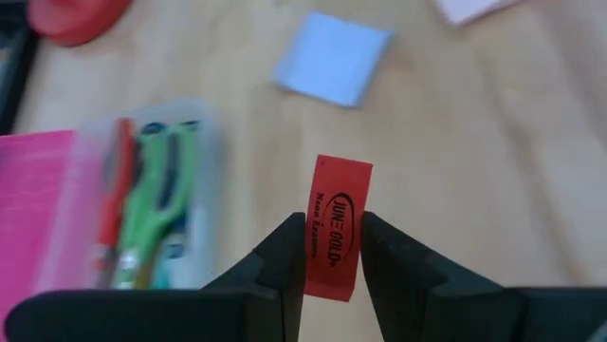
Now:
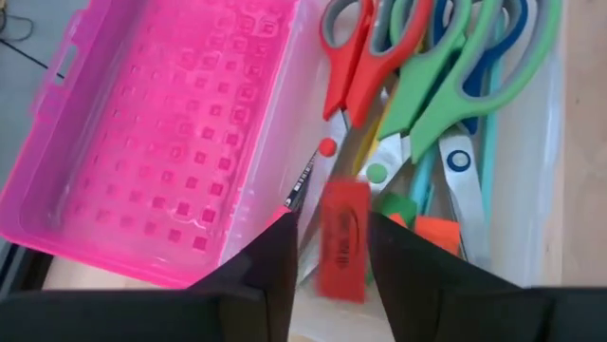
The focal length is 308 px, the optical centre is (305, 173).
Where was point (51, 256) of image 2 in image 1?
out of view
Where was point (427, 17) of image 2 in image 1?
[129, 168]
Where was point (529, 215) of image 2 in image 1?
hidden
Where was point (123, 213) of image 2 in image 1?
out of view
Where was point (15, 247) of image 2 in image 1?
out of view
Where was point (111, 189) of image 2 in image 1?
out of view
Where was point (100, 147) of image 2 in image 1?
out of view
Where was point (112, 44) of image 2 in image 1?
out of view
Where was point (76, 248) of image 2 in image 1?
out of view
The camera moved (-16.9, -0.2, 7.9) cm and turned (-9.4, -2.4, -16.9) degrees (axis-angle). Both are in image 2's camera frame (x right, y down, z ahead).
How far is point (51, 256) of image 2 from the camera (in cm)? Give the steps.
Same point in image 1: out of view, so can't triangulate
Depth by eye ≈ 21.1 cm
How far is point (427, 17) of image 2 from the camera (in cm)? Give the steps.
Same point in image 1: (129, 168)
Lens distortion: small
With the camera's turn undone = (129, 168) rotated by (9.4, 2.4, 16.9) degrees = (157, 68)
Parallax in x = 157 - 427 = -270 px
Pixels from centre = 157 - 305 = -148 px
Depth = (focal length * move right - pixels from centre * move ahead) / parallax = (308 * (-16.9) - (-148) * 7.9) / (-270) = (-5205.2 - (-1169.2)) / (-270) = -4036 / (-270) = 14.9 cm
